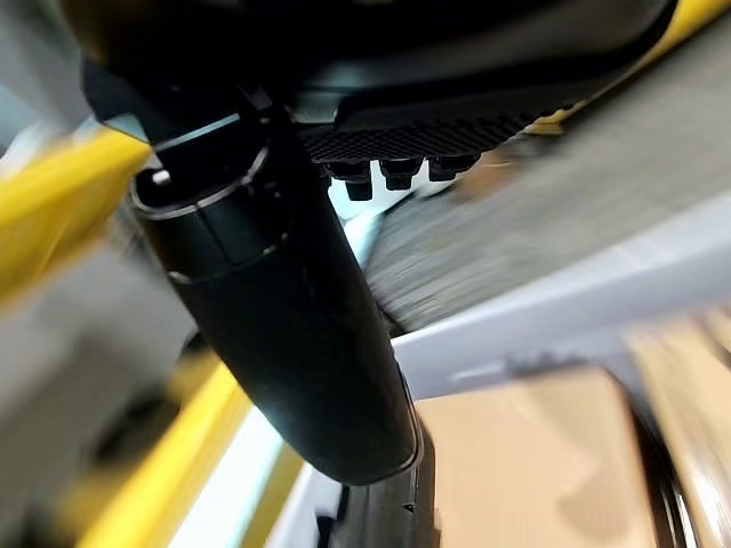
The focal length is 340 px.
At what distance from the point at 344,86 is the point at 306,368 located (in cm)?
5.2

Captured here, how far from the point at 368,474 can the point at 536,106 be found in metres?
0.09

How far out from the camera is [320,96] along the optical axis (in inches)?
2.48

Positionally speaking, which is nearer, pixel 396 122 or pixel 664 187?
pixel 396 122

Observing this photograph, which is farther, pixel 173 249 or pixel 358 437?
pixel 358 437

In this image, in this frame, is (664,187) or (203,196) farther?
(664,187)

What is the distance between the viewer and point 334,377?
2.69 inches

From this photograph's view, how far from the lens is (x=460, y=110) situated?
0.07m

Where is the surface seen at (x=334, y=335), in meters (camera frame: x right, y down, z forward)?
(-0.006, 0.009, 0.063)

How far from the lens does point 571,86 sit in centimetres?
6.2

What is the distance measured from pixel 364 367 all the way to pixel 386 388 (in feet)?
0.04

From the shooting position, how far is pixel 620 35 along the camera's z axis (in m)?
0.05

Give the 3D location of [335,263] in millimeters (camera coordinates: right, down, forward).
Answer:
(-5, -4, 62)

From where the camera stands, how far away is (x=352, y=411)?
0.08 metres

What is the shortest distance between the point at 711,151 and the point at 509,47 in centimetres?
132.8

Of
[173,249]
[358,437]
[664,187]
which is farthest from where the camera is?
[664,187]

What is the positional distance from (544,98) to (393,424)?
0.08 m

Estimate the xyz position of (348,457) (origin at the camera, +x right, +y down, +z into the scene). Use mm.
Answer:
(-4, 41, 82)

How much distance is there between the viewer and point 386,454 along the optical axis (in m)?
0.09

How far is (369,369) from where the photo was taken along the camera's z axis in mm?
73

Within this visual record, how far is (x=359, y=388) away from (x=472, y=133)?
0.06m

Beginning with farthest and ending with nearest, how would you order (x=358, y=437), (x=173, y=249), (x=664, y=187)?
(x=664, y=187)
(x=358, y=437)
(x=173, y=249)

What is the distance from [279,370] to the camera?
63 millimetres
